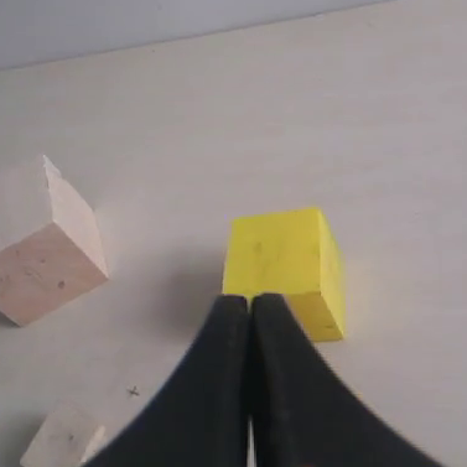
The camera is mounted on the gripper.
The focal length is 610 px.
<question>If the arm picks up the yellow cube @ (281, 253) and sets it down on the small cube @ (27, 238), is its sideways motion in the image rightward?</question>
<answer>no</answer>
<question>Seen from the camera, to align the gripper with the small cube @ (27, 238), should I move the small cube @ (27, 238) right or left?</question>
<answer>right</answer>
